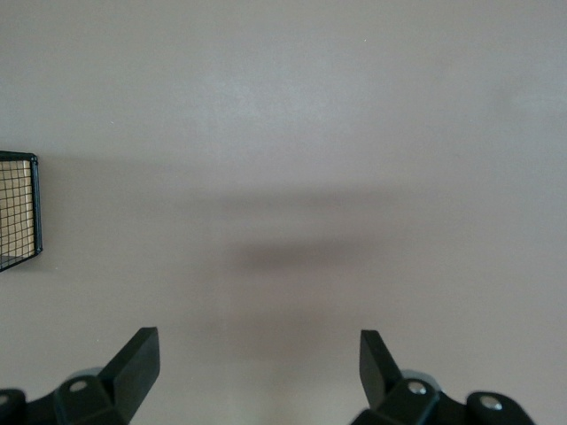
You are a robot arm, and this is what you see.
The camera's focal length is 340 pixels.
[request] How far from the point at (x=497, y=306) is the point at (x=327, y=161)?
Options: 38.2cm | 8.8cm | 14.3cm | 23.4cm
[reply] 38.2cm
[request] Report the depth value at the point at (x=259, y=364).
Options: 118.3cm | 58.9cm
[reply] 58.9cm
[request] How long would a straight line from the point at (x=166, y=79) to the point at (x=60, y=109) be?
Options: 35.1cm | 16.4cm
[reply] 16.4cm
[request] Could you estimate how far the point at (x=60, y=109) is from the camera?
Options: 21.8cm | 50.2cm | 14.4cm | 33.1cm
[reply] 50.2cm
